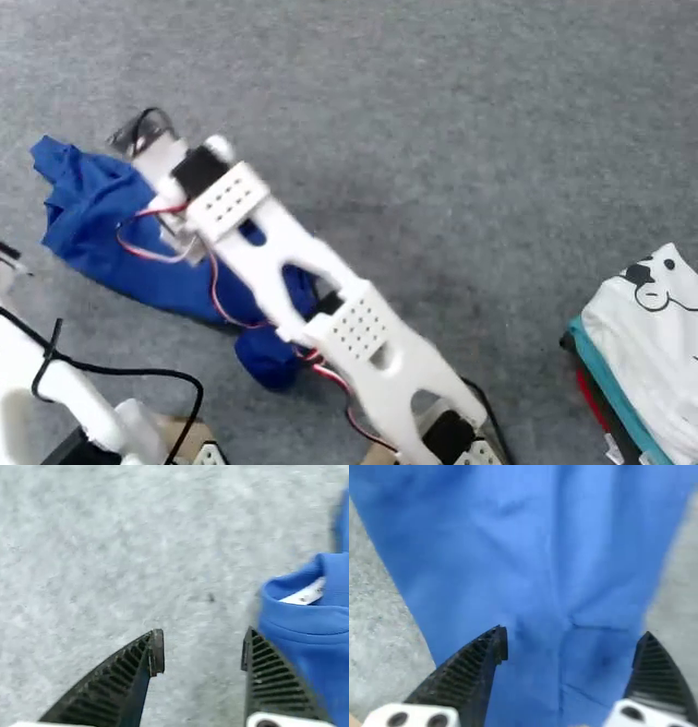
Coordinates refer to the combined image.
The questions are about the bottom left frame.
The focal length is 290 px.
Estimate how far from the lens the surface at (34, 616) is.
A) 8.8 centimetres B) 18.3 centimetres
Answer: B
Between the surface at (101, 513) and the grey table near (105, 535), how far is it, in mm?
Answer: 14 millimetres.
